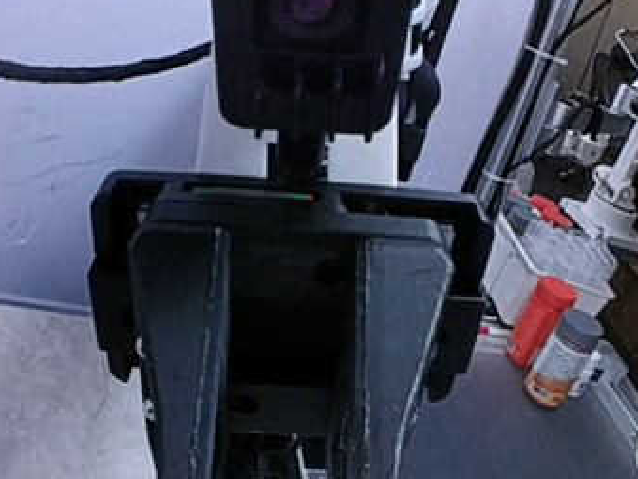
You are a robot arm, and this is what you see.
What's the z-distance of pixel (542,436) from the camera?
0.680 m.
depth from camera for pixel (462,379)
0.733 m.
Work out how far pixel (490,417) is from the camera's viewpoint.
0.687 m.
